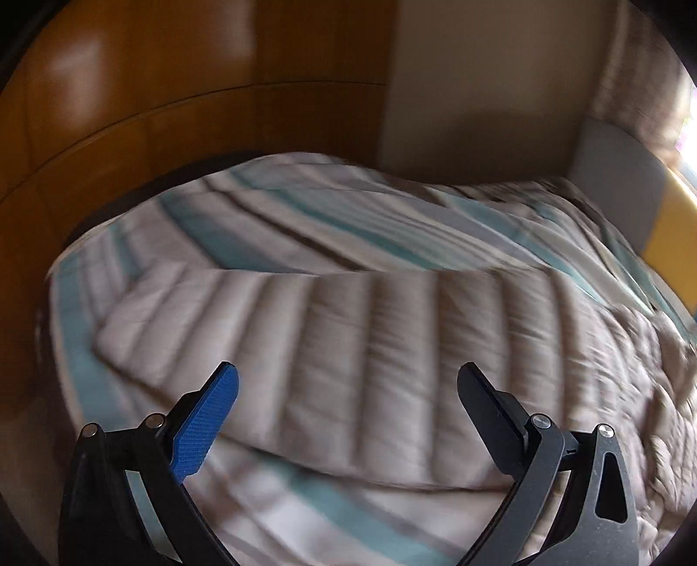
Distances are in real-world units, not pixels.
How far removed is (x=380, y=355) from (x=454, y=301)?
0.209 ft

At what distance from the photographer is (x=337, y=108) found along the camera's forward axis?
3.429 feet

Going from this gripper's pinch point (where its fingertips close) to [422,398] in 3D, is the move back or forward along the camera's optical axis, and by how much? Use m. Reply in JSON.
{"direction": "forward", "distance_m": 0.023}

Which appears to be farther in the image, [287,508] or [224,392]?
[287,508]

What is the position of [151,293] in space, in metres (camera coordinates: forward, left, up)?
(0.207, 0.187, 0.000)

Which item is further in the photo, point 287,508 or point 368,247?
point 368,247

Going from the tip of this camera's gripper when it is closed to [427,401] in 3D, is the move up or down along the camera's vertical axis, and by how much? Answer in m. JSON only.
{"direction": "down", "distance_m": 0.031}

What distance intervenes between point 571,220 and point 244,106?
1067 mm

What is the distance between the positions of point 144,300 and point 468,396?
26.3 cm

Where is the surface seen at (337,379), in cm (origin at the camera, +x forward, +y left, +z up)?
(16.8, 0.8, -5.5)

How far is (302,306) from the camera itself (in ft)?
0.674

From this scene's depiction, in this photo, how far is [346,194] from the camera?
388 mm

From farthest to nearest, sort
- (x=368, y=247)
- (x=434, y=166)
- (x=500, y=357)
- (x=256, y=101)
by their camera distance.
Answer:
(x=434, y=166) → (x=256, y=101) → (x=368, y=247) → (x=500, y=357)

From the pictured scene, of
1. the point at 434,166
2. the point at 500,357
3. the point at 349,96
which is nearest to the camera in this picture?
the point at 500,357

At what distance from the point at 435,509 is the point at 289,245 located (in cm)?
28.8

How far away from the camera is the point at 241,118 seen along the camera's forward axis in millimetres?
767

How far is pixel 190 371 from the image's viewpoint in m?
0.168

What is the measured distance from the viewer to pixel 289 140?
0.985 metres

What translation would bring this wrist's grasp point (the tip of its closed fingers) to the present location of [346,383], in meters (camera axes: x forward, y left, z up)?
(0.035, 0.002, -0.022)

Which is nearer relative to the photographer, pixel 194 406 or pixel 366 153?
pixel 194 406

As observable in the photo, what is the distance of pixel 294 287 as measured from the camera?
21.9 centimetres

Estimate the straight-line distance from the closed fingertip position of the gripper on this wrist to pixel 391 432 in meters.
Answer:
0.056

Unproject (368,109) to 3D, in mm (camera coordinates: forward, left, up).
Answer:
(1185, -97, 958)

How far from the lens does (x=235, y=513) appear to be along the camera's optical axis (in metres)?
0.115

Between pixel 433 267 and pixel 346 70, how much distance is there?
117.1cm

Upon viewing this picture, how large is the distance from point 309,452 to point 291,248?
0.709ft

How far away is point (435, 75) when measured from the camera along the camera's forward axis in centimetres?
96.7
